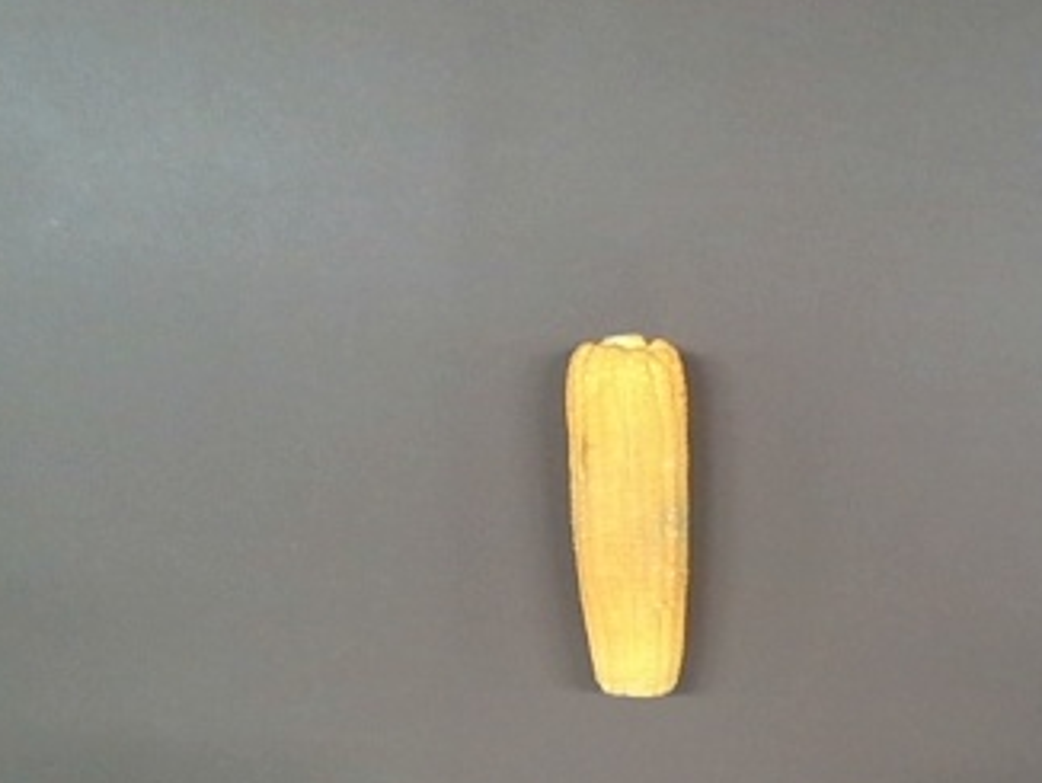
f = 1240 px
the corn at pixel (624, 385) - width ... 4.9 centimetres
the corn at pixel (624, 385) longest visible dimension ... 15.5 centimetres
